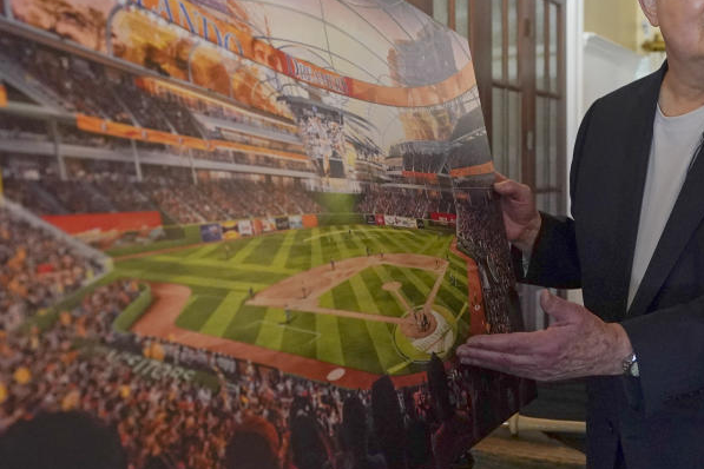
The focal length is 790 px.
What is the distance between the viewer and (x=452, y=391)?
1.19 meters

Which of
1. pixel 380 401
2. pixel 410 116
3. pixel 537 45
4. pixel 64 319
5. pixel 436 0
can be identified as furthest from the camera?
pixel 537 45

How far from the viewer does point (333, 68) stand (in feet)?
3.43

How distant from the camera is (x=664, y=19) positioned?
123 centimetres

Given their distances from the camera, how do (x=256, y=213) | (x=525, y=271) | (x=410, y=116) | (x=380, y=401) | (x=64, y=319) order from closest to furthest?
(x=64, y=319), (x=256, y=213), (x=380, y=401), (x=410, y=116), (x=525, y=271)

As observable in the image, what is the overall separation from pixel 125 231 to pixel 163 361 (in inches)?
4.8

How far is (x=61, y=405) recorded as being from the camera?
2.12ft

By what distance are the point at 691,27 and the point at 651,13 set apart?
0.44ft

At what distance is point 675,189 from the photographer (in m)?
1.24

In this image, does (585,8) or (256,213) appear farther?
(585,8)

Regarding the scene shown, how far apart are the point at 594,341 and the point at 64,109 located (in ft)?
2.34

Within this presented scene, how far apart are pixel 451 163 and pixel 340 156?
0.34 meters

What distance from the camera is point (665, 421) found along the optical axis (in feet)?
3.82

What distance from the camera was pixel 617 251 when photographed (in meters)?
1.28

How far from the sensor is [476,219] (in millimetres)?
1380

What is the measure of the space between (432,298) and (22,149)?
0.69 metres

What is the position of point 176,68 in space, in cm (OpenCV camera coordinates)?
(-17, -16, 78)

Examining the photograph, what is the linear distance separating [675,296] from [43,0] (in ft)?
3.03

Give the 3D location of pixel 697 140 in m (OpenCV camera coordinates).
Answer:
(0.56, -0.15, 1.24)

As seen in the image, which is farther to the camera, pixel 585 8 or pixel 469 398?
pixel 585 8

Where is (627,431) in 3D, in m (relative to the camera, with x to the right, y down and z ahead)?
(0.42, 0.30, 1.20)

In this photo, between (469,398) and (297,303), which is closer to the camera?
(297,303)

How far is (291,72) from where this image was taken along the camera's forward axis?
96cm
